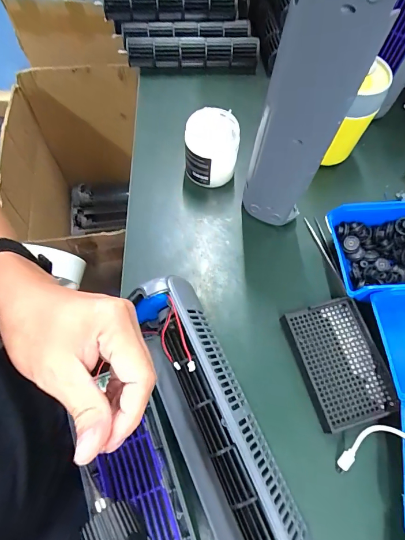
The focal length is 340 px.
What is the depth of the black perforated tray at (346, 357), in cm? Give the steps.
Endpoints: (320, 304), (367, 423)
True span ≈ 14.7 cm
Span in the image = √((367 - 320)² + (423 - 304)²) = 128 px
Depth = focal length × true span / span in the image = 340 × 14.7 / 128 = 39.0 cm
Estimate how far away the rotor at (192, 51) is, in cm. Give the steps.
Endpoints: (127, 53), (259, 53)
True span ≈ 23.5 cm
Span in the image = 259 - 127 = 132 px
Depth = focal length × true span / span in the image = 340 × 23.5 / 132 = 60.5 cm
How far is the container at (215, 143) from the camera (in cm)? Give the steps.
Endpoints: (212, 107), (212, 188)
True span ≈ 11.8 cm
Span in the image = 188 - 107 = 81 px
Depth = focal length × true span / span in the image = 340 × 11.8 / 81 = 49.5 cm
